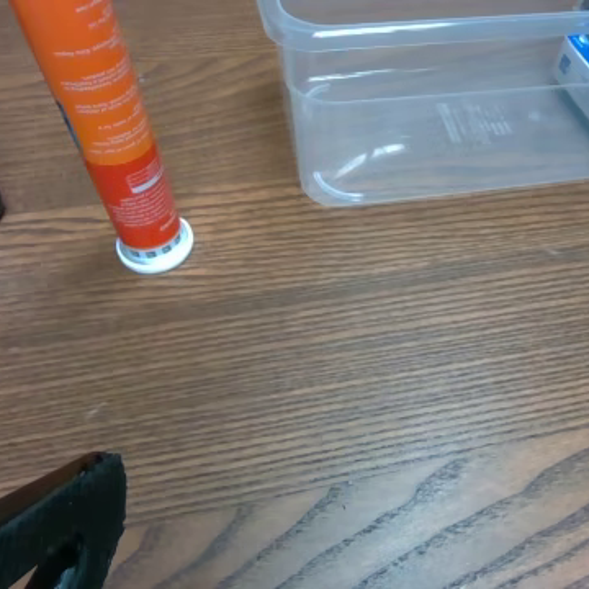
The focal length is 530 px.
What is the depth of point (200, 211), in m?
0.265
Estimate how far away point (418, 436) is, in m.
0.205
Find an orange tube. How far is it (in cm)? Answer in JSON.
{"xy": [71, 26], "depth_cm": 15.5}
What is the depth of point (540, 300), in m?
0.245
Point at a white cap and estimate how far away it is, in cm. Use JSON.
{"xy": [157, 260], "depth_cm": 23.8}
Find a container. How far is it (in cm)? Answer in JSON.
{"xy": [434, 113], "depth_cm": 23.0}
